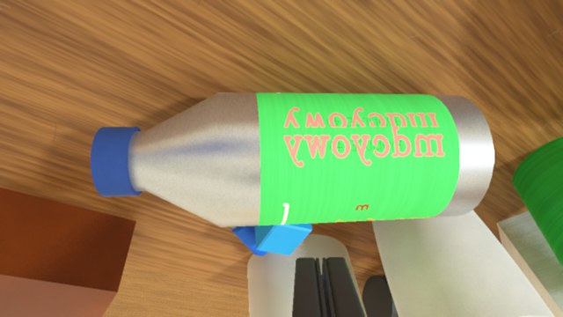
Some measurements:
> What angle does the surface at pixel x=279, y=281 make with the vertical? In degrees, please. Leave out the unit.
0
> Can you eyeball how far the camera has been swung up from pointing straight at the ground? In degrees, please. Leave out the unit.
43
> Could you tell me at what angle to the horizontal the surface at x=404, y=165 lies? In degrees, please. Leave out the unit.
35
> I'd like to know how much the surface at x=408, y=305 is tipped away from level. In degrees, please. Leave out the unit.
89
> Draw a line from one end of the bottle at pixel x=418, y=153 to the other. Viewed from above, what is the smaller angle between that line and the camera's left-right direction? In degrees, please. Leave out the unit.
5
